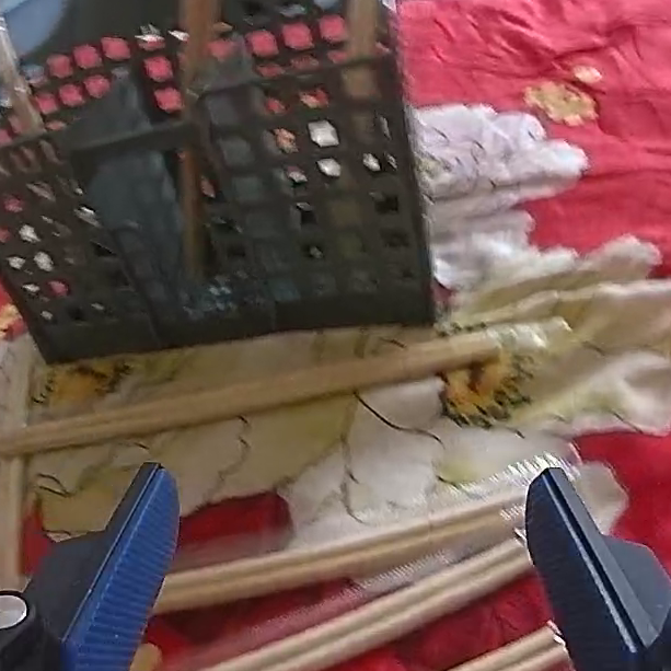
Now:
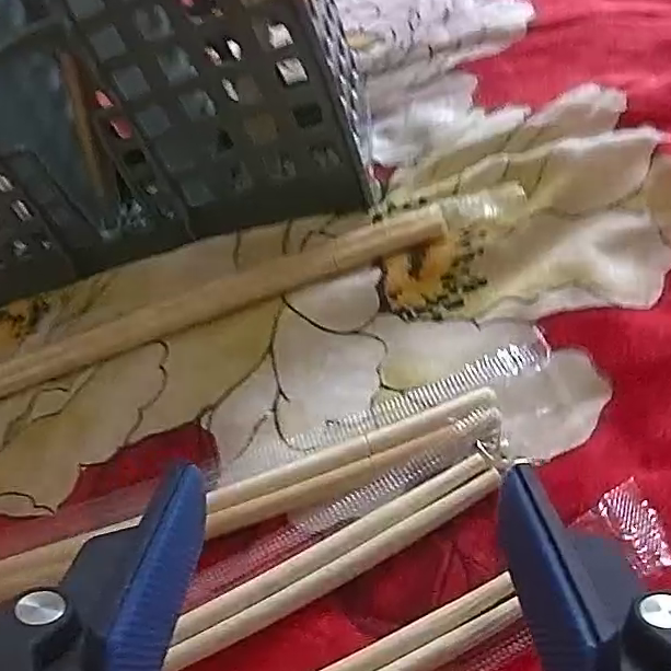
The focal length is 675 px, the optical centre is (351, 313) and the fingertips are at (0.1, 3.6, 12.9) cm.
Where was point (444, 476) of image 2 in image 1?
[487, 555]
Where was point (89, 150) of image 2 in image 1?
[188, 237]
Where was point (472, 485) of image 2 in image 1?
[509, 565]
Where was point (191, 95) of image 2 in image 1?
[296, 207]
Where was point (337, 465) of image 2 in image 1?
[397, 540]
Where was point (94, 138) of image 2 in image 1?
[201, 229]
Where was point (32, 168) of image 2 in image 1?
[137, 243]
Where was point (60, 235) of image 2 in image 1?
[151, 308]
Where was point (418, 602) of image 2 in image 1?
[461, 653]
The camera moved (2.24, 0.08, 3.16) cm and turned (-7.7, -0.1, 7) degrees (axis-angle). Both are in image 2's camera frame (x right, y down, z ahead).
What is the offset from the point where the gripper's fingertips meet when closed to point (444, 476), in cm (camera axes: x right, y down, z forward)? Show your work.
Same point in image 1: (487, 555)
Lens distortion: too large to triangulate
Depth ≈ 14.3 cm
Right of the camera = (x − centre x) × depth ÷ focal length = (444 − 351) × 14.3 ÷ 675 = 2.0 cm
Down from the camera = (y − centre y) × depth ÷ focal length = (476 − 313) × 14.3 ÷ 675 = 3.5 cm
From the fingertips = (right, down, depth) − fingertips = (2.0, 3.5, 14.3) − (0.1, 3.6, 12.9) = (1.9, -0.1, 1.4) cm
Between the fingers? maybe
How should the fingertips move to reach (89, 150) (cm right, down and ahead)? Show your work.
Same point in image 1: (188, 237)
Lens distortion: too large to triangulate
Depth ≈ 19.3 cm
Right of the camera ≈ -8.1 cm
Down from the camera ≈ -5.1 cm
From the fingertips = (right, down, depth) − fingertips = (-8.1, -5.1, 19.3) − (0.1, 3.6, 12.9) = (-8.2, -8.7, 6.4) cm
Between the fingers? no
